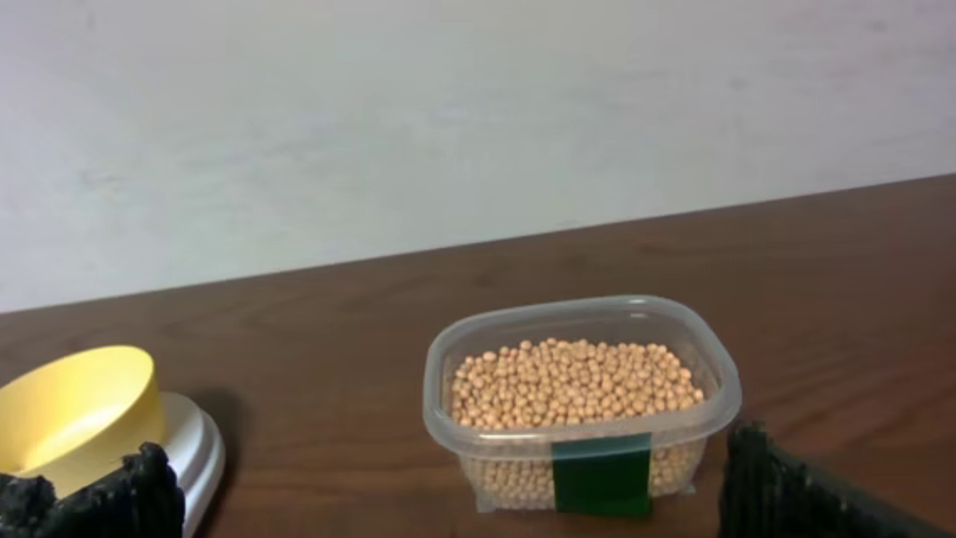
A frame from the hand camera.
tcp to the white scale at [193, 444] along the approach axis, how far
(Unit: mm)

205 mm.

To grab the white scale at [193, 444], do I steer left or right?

Left.

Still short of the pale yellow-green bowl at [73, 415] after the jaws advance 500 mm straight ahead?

No.

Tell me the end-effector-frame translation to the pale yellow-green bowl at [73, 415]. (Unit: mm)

Left: 249 mm, down: 153 mm, forward: 230 mm.

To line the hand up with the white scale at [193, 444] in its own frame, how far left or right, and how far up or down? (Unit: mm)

Left: 157 mm, down: 157 mm.

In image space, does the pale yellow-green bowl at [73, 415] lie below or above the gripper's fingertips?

Above.

